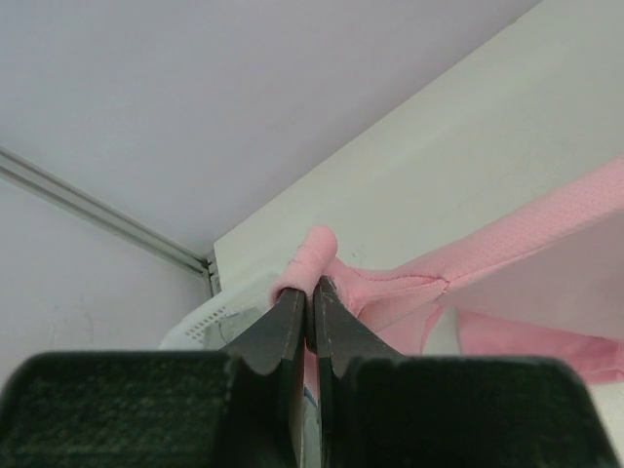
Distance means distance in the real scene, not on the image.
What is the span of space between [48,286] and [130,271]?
155 millimetres

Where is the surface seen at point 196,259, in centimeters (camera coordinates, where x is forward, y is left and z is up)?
(82.7, 25.3, -4.2)

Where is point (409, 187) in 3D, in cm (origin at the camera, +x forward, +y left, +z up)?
(60.6, -15.3, 8.3)

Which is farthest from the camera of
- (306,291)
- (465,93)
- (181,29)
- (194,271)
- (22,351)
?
(194,271)

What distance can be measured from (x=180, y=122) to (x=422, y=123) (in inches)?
15.69

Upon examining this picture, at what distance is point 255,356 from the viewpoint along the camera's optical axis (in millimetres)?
74

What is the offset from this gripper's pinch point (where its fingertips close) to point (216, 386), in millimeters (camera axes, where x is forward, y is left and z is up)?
(-115, 7, 4)

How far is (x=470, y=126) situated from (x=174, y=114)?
0.462 m

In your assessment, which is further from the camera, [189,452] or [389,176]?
[389,176]

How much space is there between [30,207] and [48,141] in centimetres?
10.0

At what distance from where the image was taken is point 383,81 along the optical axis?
25.75 inches

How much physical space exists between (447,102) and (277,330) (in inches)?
25.47

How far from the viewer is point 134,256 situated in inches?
27.44

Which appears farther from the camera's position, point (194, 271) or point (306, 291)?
point (194, 271)

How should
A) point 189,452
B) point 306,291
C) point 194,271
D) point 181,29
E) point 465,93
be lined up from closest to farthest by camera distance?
point 189,452
point 306,291
point 181,29
point 465,93
point 194,271

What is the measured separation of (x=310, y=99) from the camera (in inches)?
25.23

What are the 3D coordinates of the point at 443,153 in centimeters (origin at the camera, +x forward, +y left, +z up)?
(60.0, -20.3, 13.6)

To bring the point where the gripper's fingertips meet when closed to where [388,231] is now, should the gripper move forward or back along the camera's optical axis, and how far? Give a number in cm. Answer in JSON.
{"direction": "forward", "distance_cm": 44.2}

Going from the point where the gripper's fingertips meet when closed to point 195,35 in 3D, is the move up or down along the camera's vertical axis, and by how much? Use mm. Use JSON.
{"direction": "up", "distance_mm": 296}

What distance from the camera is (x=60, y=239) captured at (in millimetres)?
578

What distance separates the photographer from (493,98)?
0.593m

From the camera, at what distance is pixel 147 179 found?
0.660 m

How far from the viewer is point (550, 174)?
494 mm

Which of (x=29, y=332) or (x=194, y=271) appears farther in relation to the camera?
(x=194, y=271)

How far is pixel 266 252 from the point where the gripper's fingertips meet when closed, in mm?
574

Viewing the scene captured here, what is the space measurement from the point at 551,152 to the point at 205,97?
501 mm

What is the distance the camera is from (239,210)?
2.542 feet
